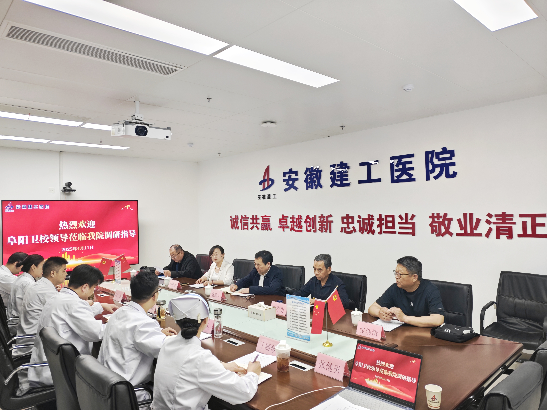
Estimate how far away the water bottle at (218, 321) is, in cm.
290.5
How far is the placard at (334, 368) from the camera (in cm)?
220.6
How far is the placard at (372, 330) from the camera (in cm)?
276.8
